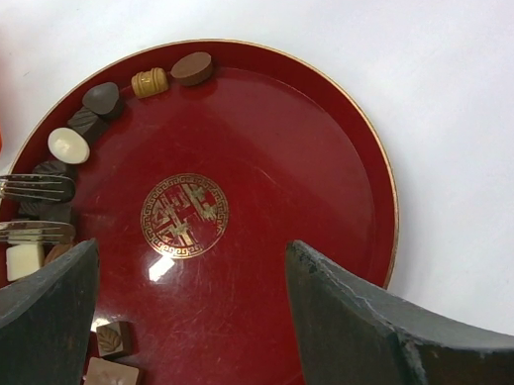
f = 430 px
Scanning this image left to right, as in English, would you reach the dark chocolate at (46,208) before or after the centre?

Before.

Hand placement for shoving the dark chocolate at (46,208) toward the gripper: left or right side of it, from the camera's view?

Left.

